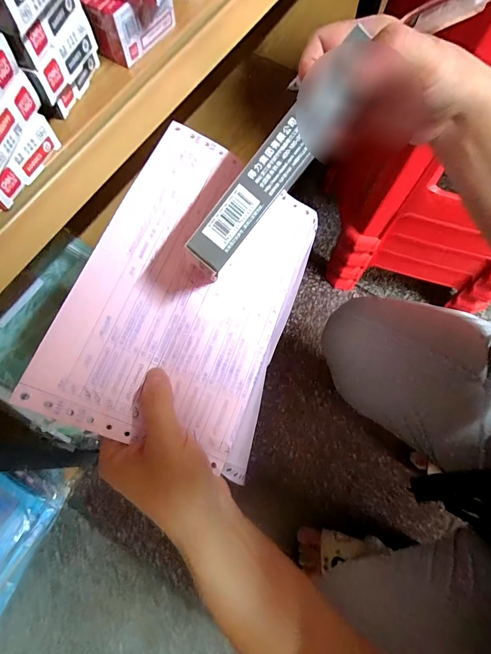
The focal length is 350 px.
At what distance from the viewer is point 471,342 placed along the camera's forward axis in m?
0.406

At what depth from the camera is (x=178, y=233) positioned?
0.266 m

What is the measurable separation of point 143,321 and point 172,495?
0.382 feet

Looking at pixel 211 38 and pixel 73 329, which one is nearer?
pixel 73 329

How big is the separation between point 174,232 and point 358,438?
56.6 cm

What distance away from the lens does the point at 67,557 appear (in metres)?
0.577

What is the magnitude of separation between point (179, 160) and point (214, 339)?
0.142 metres

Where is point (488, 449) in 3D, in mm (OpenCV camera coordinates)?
(272, 138, 378)

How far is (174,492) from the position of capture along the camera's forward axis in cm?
19.1

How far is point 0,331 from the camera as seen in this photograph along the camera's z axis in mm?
531

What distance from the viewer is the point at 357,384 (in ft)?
1.460

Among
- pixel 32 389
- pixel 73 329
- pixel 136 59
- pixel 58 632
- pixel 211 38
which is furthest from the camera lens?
pixel 58 632

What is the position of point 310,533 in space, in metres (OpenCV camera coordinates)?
(0.113, 0.357, 0.571)

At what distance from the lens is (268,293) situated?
28.3cm

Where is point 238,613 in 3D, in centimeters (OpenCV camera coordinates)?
(-0.4, 16.4, 18.5)

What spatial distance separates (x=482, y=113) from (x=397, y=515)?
609 millimetres

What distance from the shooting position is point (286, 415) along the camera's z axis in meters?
0.672

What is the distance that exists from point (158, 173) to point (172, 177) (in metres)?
0.011

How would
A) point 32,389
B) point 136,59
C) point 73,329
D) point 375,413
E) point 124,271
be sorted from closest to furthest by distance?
point 32,389 → point 73,329 → point 124,271 → point 136,59 → point 375,413

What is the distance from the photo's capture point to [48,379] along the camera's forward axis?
19.8cm

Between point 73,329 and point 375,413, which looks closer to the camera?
point 73,329

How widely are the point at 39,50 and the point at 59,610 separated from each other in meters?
0.752
